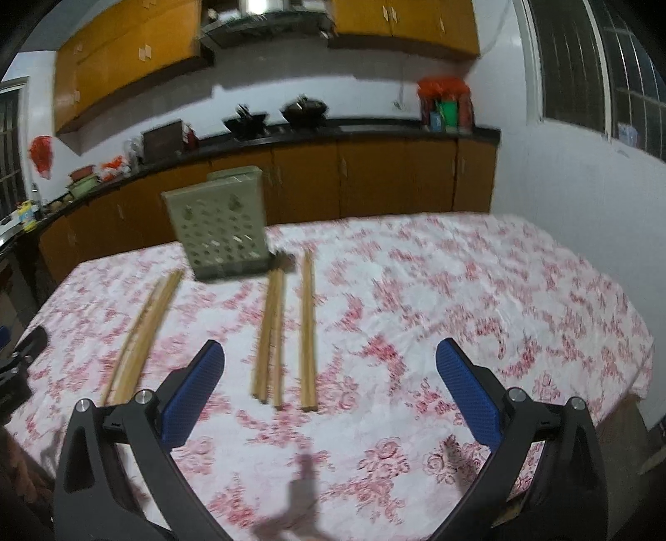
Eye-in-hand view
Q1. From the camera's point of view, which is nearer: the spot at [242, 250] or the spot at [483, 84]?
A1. The spot at [242, 250].

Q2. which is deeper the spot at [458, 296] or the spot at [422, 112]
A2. The spot at [422, 112].

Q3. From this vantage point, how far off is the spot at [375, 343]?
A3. Approx. 0.8 feet.

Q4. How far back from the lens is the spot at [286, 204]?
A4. Approx. 4.9 feet.

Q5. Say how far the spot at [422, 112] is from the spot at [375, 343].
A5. Approx. 6.8 feet.

